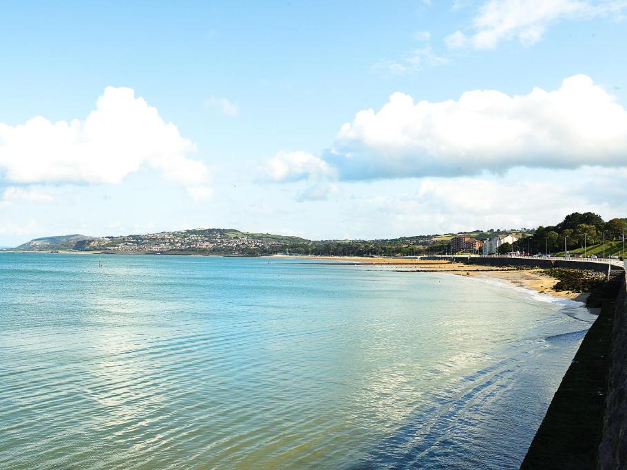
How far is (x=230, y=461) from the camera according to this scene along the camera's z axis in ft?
35.1

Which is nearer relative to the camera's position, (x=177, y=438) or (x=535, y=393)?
(x=177, y=438)

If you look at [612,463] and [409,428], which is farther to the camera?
[409,428]

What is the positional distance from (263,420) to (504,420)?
237 inches

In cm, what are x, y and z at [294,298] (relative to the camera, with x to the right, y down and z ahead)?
(-187, 644, 5311)

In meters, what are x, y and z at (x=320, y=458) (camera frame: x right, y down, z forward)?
(0.14, 4.62, 10.94)

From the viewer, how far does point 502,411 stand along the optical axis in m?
14.0

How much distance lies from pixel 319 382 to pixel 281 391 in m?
1.68

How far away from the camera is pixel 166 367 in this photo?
64.2 feet

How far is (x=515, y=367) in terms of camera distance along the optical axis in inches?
760

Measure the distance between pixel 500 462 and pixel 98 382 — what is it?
40.9 feet

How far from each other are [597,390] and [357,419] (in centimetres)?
558

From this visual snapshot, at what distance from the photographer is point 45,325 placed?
104ft

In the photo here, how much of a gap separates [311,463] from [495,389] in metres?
7.85

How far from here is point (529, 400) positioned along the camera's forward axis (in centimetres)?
1488

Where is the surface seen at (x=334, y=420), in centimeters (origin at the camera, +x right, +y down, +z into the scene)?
(52, 468, 1334)

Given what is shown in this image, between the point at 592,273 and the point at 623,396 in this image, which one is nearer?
the point at 623,396

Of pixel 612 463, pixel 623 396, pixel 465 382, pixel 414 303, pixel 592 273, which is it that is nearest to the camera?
pixel 612 463

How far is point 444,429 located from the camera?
1273 cm

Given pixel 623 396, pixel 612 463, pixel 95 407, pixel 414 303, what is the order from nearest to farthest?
1. pixel 612 463
2. pixel 623 396
3. pixel 95 407
4. pixel 414 303

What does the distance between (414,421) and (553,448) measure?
4733mm

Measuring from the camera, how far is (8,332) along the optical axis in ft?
92.6

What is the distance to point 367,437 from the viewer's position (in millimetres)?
12235
